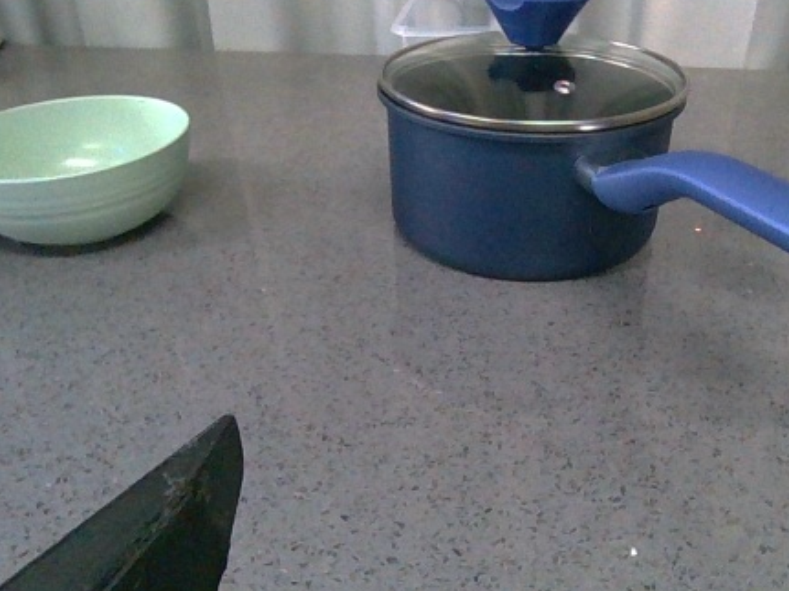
What is the distance that the fingertips are from the dark blue lidded pot at column 515, row 182? Answer in a sentence. The Euclidean distance from the gripper fingertips to the dark blue lidded pot at column 515, row 182 is 10.5 inches.
